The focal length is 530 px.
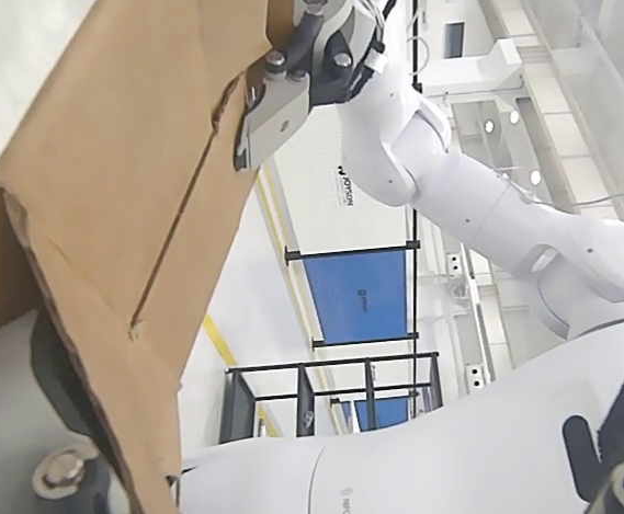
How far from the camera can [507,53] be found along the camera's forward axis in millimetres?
5814

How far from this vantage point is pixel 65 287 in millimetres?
102

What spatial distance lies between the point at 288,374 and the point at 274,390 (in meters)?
0.149

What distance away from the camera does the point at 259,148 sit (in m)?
0.231

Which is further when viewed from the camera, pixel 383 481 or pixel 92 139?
pixel 383 481

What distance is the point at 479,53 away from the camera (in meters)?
5.997

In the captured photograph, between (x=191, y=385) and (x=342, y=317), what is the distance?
8.061 ft

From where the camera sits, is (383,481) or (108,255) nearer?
(108,255)

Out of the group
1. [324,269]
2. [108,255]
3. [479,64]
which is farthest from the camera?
[479,64]

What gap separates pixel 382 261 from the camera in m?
4.293

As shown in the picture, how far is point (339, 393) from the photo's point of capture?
3509 mm

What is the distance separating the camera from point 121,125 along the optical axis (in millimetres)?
121

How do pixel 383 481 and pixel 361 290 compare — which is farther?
pixel 361 290

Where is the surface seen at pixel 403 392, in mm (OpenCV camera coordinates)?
(638, 956, 3598)

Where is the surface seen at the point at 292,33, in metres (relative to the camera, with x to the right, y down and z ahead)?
(-0.008, -0.100, 0.250)

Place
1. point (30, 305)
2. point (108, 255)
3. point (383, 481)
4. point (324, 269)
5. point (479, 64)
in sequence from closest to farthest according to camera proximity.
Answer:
point (30, 305) → point (108, 255) → point (383, 481) → point (324, 269) → point (479, 64)

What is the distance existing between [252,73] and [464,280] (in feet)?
17.495

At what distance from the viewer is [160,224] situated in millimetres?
159

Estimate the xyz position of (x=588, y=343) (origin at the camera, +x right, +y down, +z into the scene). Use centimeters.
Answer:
(25.4, 7.8, 45.4)

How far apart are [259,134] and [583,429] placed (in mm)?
347

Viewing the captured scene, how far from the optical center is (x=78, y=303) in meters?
0.106

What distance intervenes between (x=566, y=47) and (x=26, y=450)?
661.3 centimetres

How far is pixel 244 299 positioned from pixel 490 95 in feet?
13.880
